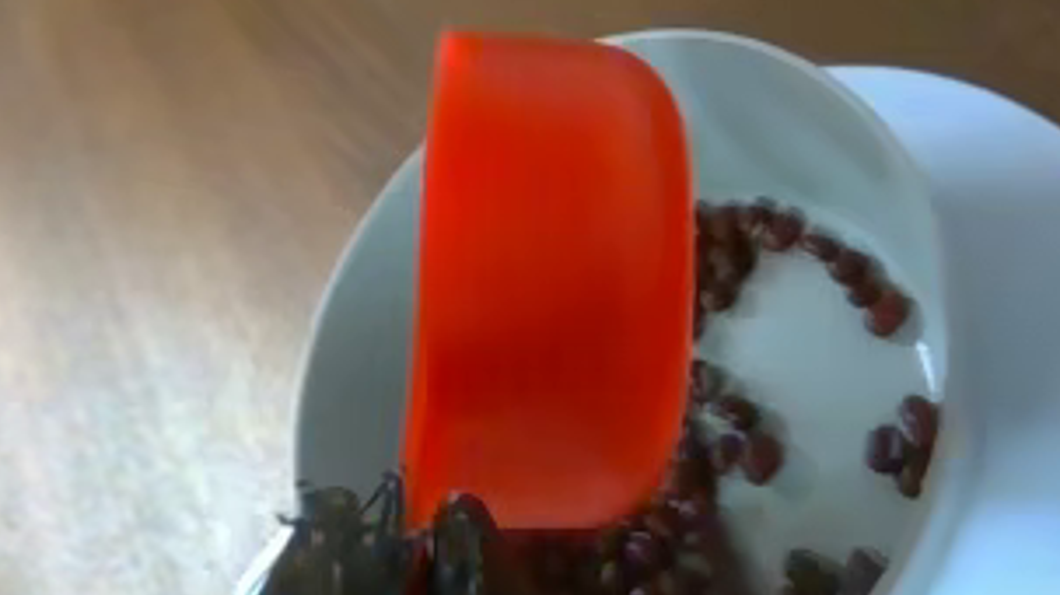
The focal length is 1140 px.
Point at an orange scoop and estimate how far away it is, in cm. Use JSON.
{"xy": [554, 194], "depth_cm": 11.0}
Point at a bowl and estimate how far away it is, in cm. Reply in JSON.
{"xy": [788, 138], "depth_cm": 19.7}
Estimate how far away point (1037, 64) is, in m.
0.24
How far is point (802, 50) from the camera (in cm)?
28.2
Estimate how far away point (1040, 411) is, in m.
0.17
